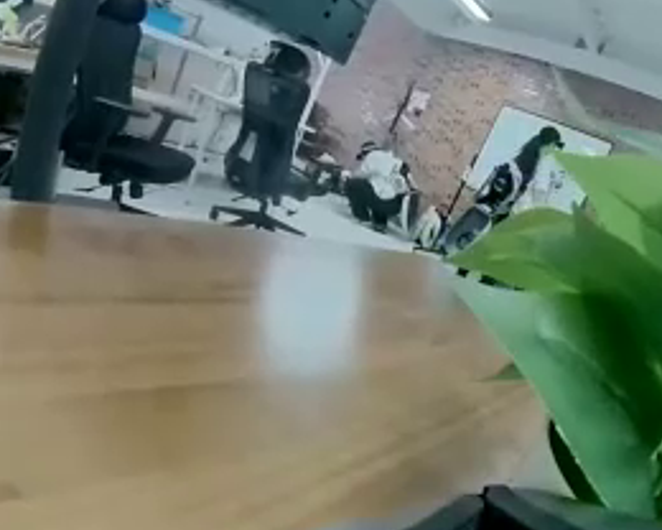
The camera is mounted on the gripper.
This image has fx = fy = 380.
What is the Euclidean distance between point <375, 49> and point <408, 243>, in feet? Approximately 7.1 ft.
Pick the farther one: point <421, 312> or point <408, 243>. Point <408, 243> is the more distant one.
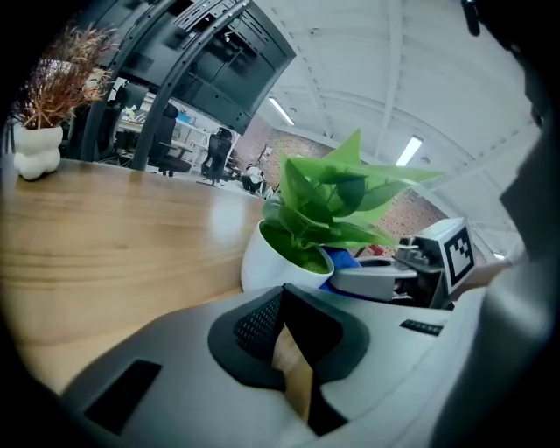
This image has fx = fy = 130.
What is the Euclidean distance between point <369, 276> and point <264, 145>, in feet? Approximately 15.1 ft.
Pick the farther one: point <274, 157> or point <369, 276>. Point <274, 157> is the more distant one.
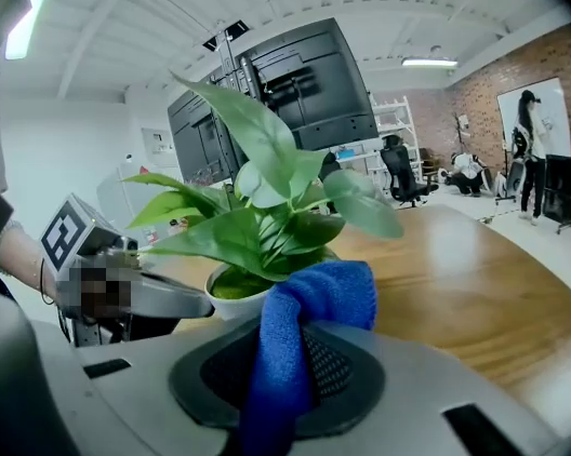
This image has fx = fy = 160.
What is the Euclidean distance between point <197, 278> and point <302, 302>, in feet? Approximately 1.2 ft.
Pick the farther one: the blue cloth @ <293, 335> or point <350, 349>. The blue cloth @ <293, 335> is the more distant one.
